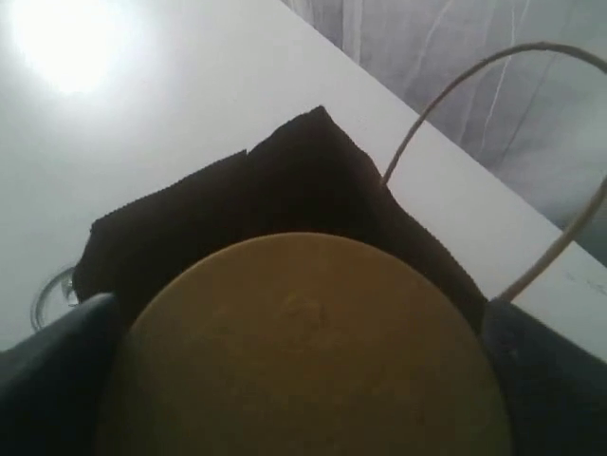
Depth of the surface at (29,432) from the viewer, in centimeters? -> about 8.1 centimeters
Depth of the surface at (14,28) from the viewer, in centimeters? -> about 84.5 centimeters
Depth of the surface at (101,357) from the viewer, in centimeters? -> about 10.7 centimeters
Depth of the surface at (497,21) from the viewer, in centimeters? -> about 58.9 centimeters
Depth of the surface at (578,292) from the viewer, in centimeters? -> about 48.9 centimeters
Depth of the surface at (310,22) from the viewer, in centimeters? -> about 102.0 centimeters
